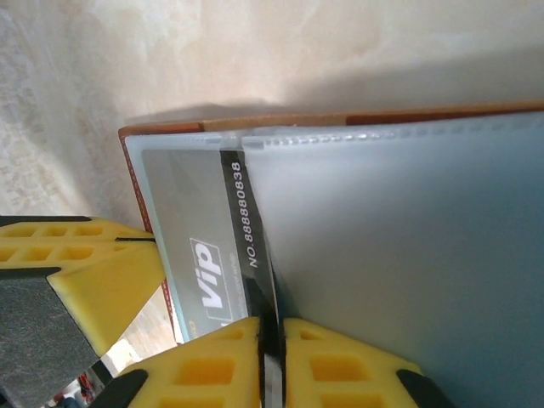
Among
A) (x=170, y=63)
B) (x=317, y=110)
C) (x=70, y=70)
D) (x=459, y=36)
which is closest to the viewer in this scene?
(x=459, y=36)

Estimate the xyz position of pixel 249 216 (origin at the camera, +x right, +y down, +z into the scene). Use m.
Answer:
(-0.006, 0.002, 0.084)

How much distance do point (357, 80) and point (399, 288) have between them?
4.0 centimetres

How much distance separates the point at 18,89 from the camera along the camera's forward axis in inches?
8.29

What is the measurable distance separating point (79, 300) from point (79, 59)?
0.322 feet

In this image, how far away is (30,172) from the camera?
0.266m

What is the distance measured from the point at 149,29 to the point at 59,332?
10.0cm

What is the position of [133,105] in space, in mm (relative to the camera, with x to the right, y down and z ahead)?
(-50, -37, 120)

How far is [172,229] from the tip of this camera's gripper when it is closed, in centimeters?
4.9

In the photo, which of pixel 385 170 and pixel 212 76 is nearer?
pixel 385 170

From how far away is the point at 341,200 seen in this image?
6.5 cm

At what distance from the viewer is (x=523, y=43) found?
0.045m

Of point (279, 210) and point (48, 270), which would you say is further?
point (48, 270)

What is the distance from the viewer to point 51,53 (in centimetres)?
15.5

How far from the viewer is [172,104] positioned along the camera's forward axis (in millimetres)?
104

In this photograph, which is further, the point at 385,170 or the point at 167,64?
the point at 167,64

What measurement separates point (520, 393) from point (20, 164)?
1.135 feet

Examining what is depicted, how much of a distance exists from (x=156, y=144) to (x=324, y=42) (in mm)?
61

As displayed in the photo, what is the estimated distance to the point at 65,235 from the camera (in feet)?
0.423

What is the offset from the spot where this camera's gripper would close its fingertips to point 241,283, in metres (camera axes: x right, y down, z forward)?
(-0.009, -0.014, 0.002)

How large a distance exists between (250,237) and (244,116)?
0.031 m

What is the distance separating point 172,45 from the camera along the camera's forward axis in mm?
94

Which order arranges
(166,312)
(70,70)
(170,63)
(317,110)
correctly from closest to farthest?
(317,110) → (170,63) → (70,70) → (166,312)

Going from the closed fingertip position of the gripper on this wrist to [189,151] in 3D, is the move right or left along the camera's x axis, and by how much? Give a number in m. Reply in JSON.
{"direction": "left", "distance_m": 0.023}

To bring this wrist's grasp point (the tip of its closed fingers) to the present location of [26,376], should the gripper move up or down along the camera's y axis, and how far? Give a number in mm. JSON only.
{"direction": "down", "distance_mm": 20}

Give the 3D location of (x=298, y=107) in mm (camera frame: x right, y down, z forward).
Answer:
(6, -22, 72)

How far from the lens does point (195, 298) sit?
0.119 m
